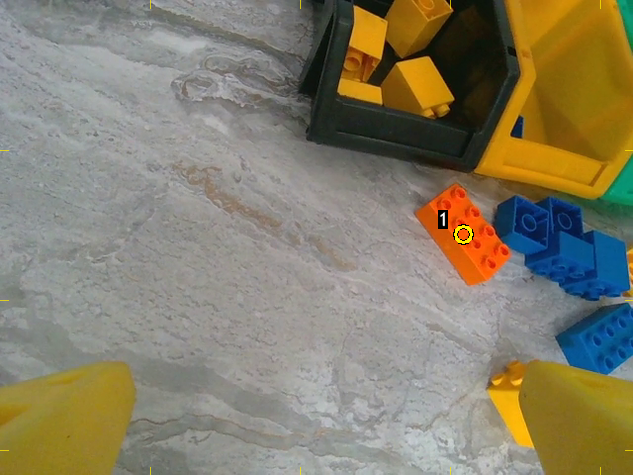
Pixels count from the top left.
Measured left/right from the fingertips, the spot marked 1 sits 9 centimetres to the right.
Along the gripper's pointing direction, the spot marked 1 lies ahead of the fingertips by 17 centimetres.
